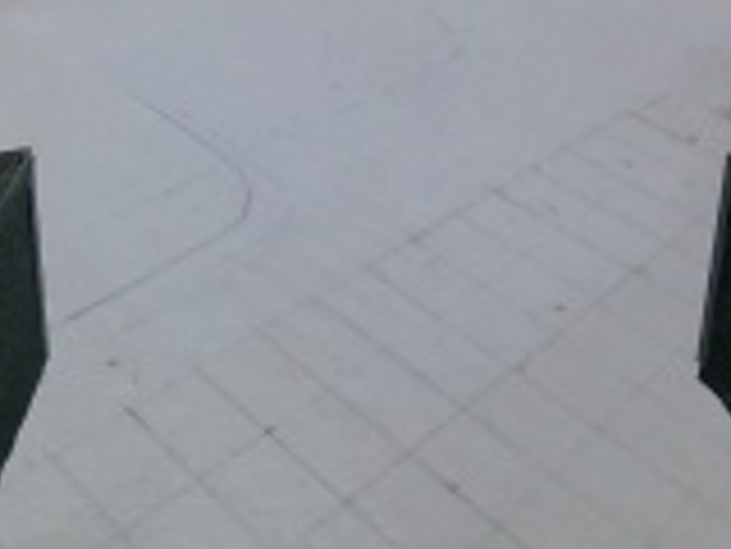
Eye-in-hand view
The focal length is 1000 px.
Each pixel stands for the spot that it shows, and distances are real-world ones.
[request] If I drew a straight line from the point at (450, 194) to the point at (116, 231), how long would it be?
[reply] Around 9.9 centimetres.
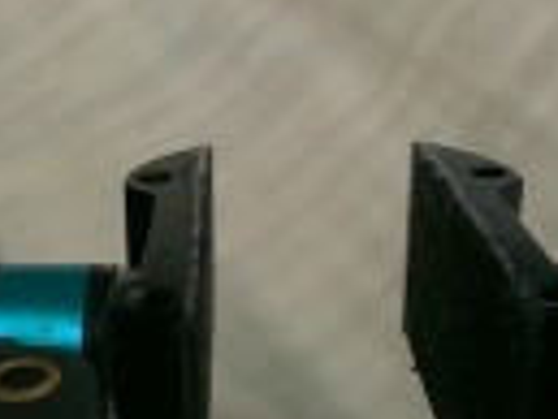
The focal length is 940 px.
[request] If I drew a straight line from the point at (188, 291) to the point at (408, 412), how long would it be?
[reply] Around 7.4 centimetres.
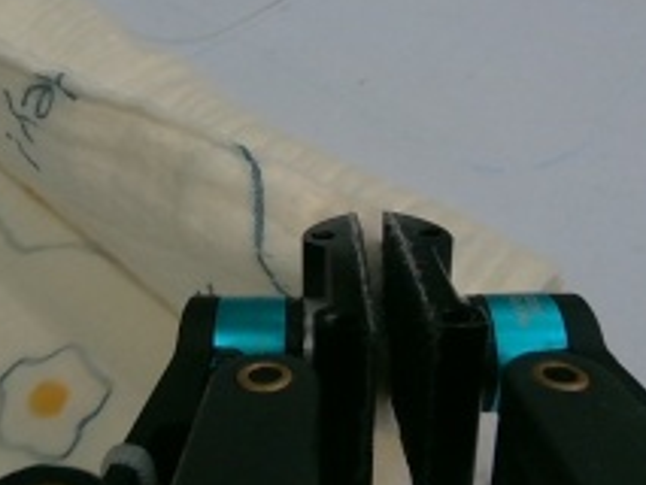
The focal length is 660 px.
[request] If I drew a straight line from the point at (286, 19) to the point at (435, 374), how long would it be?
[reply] Around 21.8 centimetres.
